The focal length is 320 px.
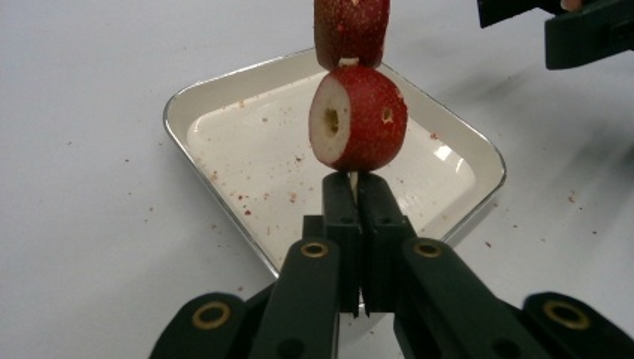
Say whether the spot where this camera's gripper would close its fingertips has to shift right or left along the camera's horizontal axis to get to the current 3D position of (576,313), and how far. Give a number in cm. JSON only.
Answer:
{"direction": "right", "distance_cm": 3.4}

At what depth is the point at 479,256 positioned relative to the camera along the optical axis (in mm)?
162

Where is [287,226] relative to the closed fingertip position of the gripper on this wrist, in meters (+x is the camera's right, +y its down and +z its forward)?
(-0.024, 0.016, 0.041)

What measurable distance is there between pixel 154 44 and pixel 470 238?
24.5 cm

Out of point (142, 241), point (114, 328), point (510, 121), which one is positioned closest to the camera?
point (114, 328)

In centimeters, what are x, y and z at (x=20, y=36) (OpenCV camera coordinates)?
(-19.9, -9.6, 21.6)

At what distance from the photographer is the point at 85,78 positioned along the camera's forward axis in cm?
20.1

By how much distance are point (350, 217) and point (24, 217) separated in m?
0.15

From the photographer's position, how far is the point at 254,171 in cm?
17.1

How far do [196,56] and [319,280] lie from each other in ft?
0.72

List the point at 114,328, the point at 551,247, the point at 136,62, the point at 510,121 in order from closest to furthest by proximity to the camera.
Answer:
the point at 114,328 → the point at 551,247 → the point at 136,62 → the point at 510,121

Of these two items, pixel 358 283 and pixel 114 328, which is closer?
pixel 358 283

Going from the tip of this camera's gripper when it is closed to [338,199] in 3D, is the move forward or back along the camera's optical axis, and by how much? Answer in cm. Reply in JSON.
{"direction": "back", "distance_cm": 2.7}

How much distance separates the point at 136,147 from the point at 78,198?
0.04 meters

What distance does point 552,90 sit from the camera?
0.28 metres

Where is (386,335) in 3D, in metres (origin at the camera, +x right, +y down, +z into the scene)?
(0.029, 0.064, 0.132)

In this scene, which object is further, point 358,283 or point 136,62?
point 136,62

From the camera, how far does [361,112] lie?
7.3cm

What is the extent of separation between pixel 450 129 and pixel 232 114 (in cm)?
13.6

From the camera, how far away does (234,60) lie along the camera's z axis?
0.773 feet

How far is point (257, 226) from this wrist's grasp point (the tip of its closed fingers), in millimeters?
56

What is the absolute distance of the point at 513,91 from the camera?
27.0cm

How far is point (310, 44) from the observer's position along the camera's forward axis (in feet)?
0.88

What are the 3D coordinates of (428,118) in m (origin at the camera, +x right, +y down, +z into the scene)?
(0.074, -0.039, 0.213)

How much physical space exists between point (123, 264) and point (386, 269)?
114 mm

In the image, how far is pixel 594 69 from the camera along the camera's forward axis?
321mm
